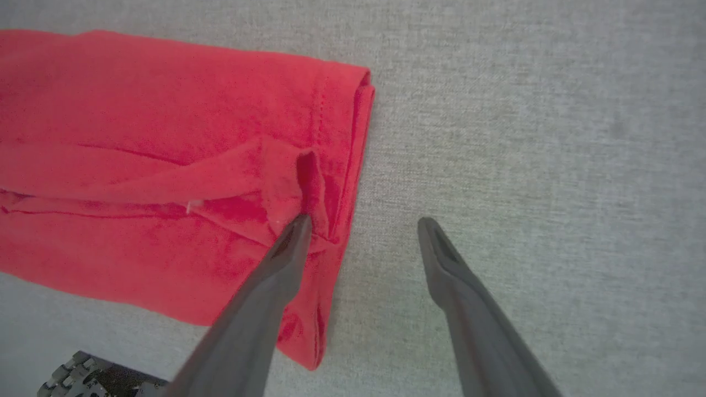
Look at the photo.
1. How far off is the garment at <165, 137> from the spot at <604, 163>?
0.179 m
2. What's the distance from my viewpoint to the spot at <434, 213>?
0.110 m
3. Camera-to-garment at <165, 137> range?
0.120 m
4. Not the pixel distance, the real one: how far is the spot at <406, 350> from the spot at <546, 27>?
0.141 m
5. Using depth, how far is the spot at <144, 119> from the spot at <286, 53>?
0.072 m
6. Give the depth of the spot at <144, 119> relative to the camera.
0.122 m
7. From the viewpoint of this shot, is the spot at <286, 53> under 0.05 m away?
No
